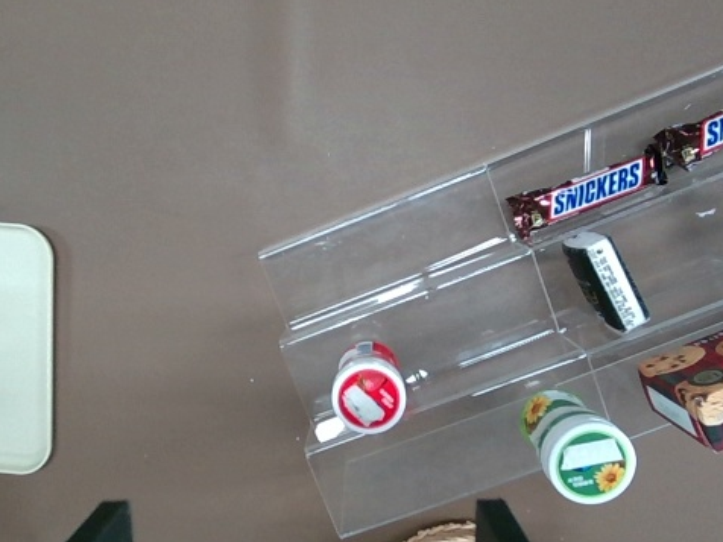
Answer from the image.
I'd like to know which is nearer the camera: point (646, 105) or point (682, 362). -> Point (682, 362) is the nearer one.
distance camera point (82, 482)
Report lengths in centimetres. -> Point (82, 482) sits about 61.1 centimeters away.
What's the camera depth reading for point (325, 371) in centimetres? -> 57.7 centimeters, roughly.
